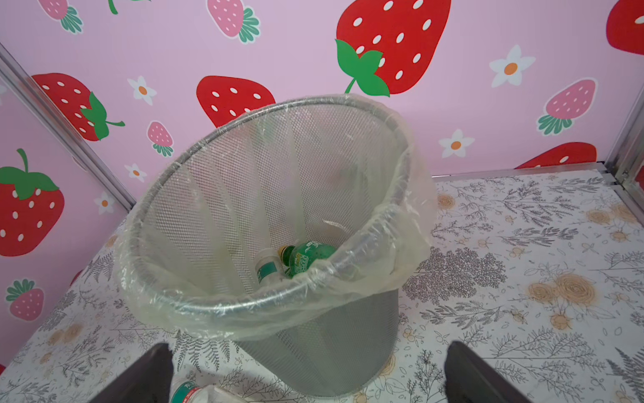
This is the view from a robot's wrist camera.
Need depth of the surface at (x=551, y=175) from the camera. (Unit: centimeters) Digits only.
54.8
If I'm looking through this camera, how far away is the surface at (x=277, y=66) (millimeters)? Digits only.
536
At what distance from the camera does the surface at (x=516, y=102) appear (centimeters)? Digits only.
51.7
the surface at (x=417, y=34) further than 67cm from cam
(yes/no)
no
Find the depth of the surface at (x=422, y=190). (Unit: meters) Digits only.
0.216
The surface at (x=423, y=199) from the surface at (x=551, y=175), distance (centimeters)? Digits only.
48.8
